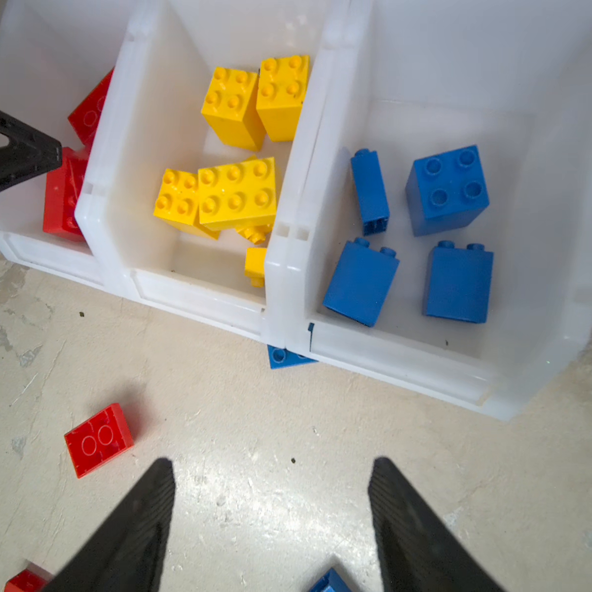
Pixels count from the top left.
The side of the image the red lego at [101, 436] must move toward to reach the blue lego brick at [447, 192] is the right.
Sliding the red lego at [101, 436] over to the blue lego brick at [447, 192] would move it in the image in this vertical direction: up.
